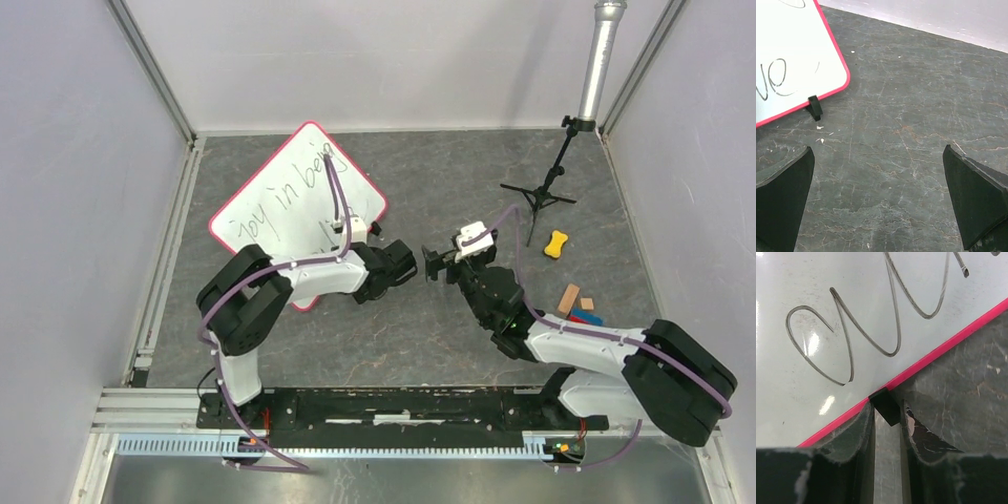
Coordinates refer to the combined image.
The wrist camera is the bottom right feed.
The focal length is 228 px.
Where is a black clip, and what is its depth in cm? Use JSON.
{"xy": [882, 400], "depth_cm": 15.7}
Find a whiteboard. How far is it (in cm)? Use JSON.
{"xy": [769, 330], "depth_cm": 15.5}
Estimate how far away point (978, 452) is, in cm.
15.7
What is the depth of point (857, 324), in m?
0.155
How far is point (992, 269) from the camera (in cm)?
14.2
